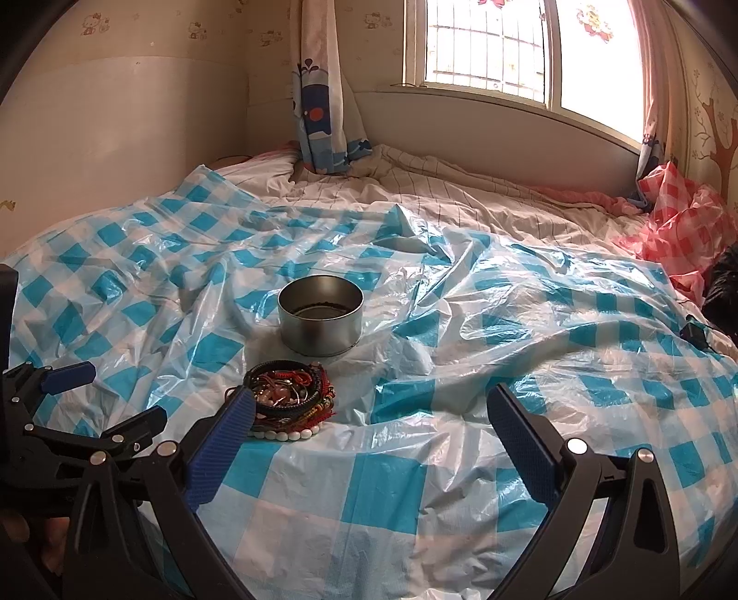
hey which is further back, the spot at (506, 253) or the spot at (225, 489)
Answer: the spot at (506, 253)
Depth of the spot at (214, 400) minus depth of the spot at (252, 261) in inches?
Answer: -10.0 inches
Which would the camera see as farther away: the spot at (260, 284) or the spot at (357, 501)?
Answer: the spot at (260, 284)
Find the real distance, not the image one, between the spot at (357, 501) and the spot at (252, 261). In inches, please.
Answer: 17.6 inches
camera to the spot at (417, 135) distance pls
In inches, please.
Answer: 39.0 inches
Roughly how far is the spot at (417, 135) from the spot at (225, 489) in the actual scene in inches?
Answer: 48.0 inches
